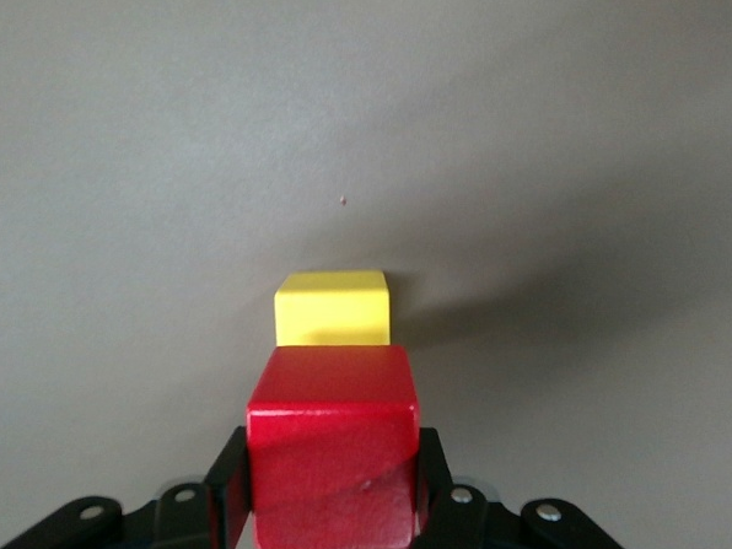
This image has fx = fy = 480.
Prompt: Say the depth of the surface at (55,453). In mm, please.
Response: It's about 262 millimeters away.

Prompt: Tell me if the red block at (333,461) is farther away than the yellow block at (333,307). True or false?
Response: false

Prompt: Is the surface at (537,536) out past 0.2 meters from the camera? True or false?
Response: false

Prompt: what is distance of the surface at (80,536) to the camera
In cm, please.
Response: Depth: 9.8 centimeters.

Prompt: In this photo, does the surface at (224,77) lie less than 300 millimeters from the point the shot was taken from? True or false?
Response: true

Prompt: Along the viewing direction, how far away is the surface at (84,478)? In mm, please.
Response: It's about 265 millimeters away.

